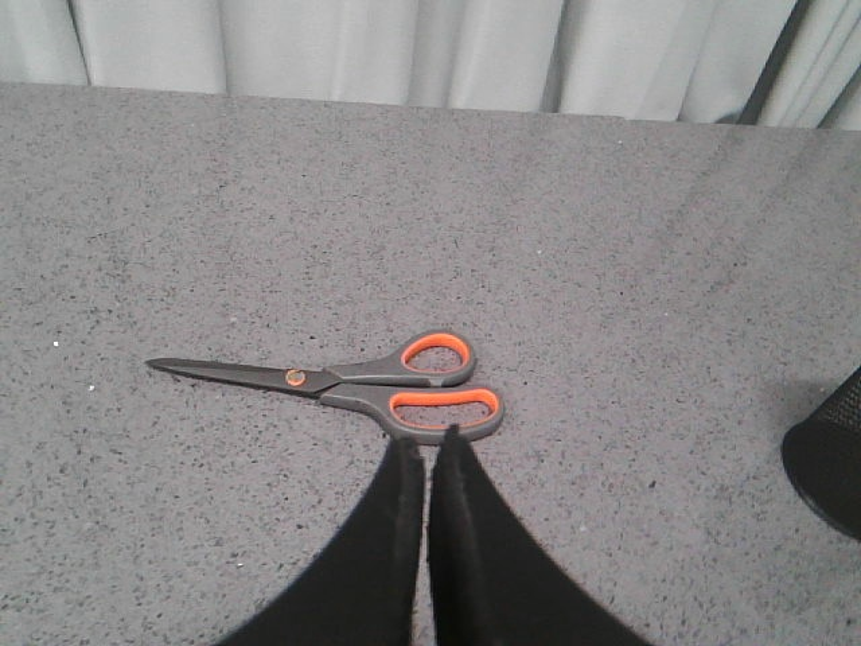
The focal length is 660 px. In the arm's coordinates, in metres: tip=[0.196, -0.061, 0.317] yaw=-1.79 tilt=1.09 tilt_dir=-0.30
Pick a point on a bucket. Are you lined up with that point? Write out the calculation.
Bucket: at (828, 459)
Spot straight below the gripper: below the image
Error right in the image ≈ 0.267 m
Error up in the image ≈ 0.133 m
Image right, in the arm's axes = (cos(yaw), sin(yaw)) = (cos(-1.79), sin(-1.79)) = (-0.217, -0.976)
Image up, in the arm's axes = (-sin(yaw), cos(yaw)) = (0.976, -0.217)
Move = error right × image right + error up × image up = 0.267 × (-0.217, -0.976) + 0.133 × (0.976, -0.217) = (0.072, -0.289) m
New position = tip + move = (0.196, -0.061) + (0.072, -0.289) = (0.268, -0.350) m
Length of the move = √(0.072² + (-0.289)²) = 0.298 m
Lined up (within 0.02 m)? 0.298 ≥ 0.02, so no
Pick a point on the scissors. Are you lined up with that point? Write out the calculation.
Scissors: at (365, 388)
Spot straight below the gripper: below the image
Error right in the image ≈ 0.003 m
Error up in the image ≈ 0.156 m
Image right, in the arm's axes = (cos(yaw), sin(yaw)) = (cos(-1.79), sin(-1.79)) = (-0.217, -0.976)
Image up, in the arm's axes = (-sin(yaw), cos(yaw)) = (0.976, -0.217)
Move = error right × image right + error up × image up = 0.003 × (-0.217, -0.976) + 0.156 × (0.976, -0.217) = (0.152, -0.037) m
New position = tip + move = (0.196, -0.061) + (0.152, -0.037) = (0.348, -0.098) m
Length of the move = √(0.152² + (-0.037)²) = 0.156 m
Lined up (within 0.02 m)? 0.156 ≥ 0.02, so no
